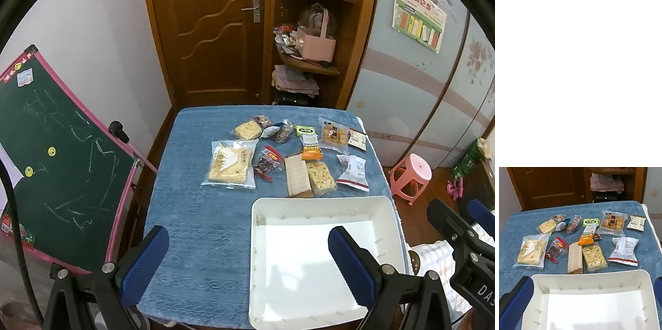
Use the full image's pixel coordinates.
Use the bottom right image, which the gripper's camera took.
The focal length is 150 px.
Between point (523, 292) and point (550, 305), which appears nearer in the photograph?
point (523, 292)

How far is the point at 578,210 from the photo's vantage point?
0.664m

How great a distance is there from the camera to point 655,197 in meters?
0.897

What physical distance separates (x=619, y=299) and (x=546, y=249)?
313 millimetres

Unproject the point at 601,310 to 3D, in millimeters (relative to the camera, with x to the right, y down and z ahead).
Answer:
(54, 174, 387)

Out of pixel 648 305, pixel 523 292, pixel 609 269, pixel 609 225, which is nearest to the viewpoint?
pixel 523 292

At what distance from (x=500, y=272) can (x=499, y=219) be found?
1047mm

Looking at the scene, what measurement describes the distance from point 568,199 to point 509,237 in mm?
1206

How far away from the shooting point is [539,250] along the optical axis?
505 millimetres

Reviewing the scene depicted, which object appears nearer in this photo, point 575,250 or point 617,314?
point 617,314

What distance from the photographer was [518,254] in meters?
0.551

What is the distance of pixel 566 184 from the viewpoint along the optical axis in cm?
153.7

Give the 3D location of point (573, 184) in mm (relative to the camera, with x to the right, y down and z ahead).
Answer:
(-83, -705, 1538)

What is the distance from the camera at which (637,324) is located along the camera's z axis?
342mm

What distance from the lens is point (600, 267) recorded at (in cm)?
45.3

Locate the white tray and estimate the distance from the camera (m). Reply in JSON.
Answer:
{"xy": [635, 298], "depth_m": 0.388}

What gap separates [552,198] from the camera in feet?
5.530

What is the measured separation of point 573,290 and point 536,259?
166 mm
